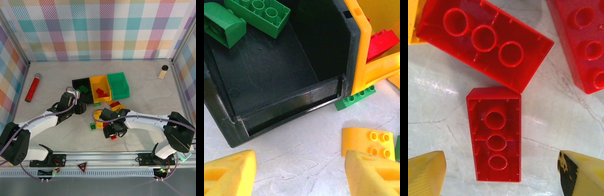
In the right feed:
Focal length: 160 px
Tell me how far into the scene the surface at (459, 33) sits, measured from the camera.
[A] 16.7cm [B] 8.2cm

[B] 8.2cm

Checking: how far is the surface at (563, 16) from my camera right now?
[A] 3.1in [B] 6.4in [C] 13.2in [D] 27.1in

[A] 3.1in

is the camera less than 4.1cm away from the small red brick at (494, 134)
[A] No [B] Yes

[A] No

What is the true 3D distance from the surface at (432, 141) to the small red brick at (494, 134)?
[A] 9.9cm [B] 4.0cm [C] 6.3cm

[C] 6.3cm

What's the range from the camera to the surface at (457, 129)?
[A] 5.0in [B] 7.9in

[A] 5.0in

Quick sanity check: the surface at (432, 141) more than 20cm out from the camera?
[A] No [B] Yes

[A] No

